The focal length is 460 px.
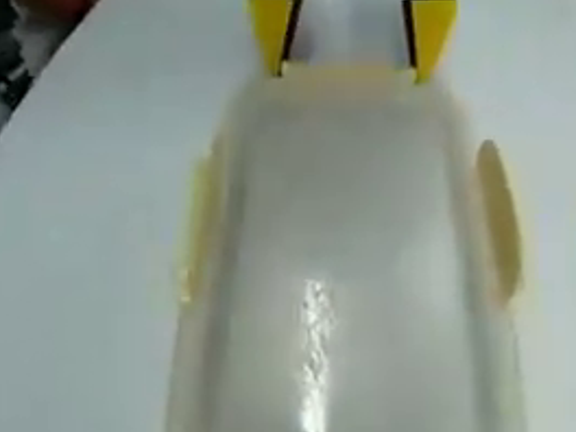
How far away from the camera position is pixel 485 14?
311 mm

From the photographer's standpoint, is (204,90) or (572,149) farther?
(204,90)

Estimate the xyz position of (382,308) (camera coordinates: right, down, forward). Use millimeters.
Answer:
(33, 32, 156)

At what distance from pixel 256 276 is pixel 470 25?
0.825 ft

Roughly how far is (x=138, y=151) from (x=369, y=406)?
17.6 centimetres

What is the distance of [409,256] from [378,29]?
0.190 meters

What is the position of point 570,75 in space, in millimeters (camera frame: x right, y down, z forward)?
(183, -106, 262)

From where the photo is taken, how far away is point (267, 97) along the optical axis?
0.244m

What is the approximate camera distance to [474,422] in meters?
0.132

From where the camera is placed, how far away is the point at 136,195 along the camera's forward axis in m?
0.219

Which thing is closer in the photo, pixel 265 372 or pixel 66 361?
pixel 265 372

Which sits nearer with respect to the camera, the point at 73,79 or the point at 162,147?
the point at 162,147

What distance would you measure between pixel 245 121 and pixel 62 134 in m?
0.119

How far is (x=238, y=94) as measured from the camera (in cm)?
25.5

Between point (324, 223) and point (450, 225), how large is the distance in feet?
0.170

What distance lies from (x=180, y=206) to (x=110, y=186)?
4.5 cm

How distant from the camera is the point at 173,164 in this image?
0.747ft

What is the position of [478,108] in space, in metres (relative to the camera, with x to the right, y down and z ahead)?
(0.103, -0.064, 0.238)

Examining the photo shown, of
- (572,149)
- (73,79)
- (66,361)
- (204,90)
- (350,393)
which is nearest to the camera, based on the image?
(350,393)

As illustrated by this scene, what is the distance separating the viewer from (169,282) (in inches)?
7.32

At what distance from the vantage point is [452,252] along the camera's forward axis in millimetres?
173

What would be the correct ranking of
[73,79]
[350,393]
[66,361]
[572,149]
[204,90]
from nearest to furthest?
1. [350,393]
2. [66,361]
3. [572,149]
4. [204,90]
5. [73,79]

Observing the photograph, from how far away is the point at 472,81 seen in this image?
25.4cm
